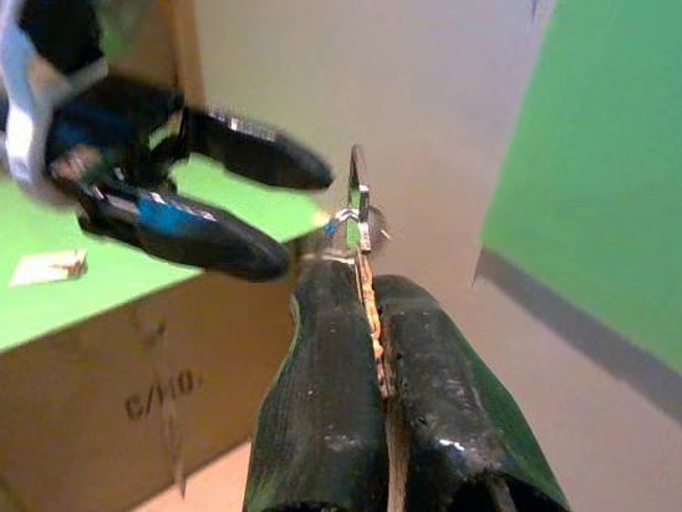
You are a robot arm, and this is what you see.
the point at x=468, y=122 depth estimate = 45.5 cm
the point at x=70, y=264 distance from viewpoint = 61.0 cm
nearer of the point at x=605, y=384 and the point at x=138, y=421 = the point at x=605, y=384
the point at x=415, y=298 to the point at x=468, y=122 straight line = 40.9 cm
camera depth of the point at x=415, y=298 = 7.9 cm
camera-nearest of the point at x=183, y=253 and the point at x=658, y=318 = the point at x=183, y=253
